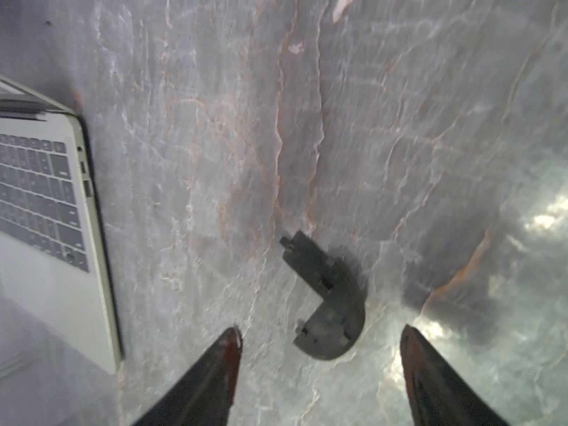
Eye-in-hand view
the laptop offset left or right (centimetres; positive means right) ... -28
